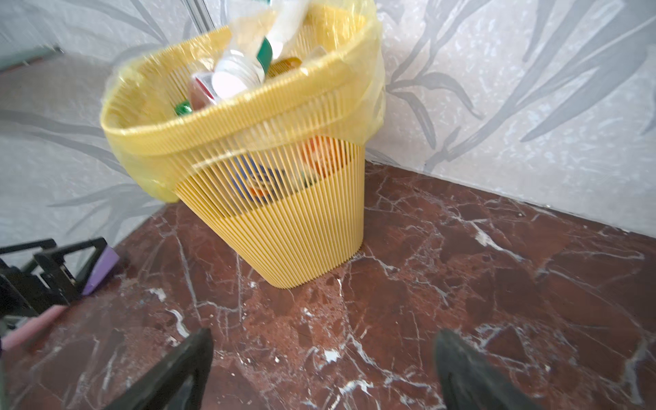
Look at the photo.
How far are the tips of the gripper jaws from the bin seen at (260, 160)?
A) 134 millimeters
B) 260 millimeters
A) 134 millimeters
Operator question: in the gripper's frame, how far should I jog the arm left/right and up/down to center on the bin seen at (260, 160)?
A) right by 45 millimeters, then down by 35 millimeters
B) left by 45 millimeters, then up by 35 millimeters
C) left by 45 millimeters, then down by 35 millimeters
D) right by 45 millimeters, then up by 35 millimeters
B) left by 45 millimeters, then up by 35 millimeters
